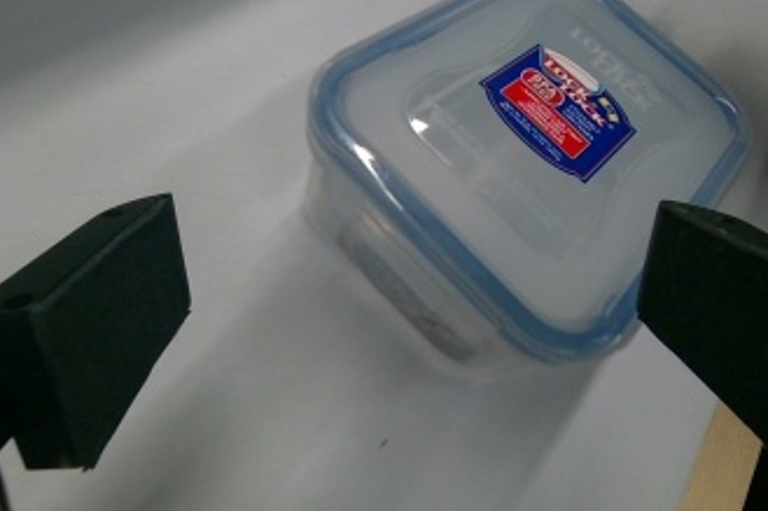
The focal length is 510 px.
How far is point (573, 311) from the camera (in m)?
0.107
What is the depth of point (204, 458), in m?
0.121
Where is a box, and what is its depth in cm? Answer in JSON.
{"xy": [524, 166], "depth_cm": 12.1}
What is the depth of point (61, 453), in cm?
6.3
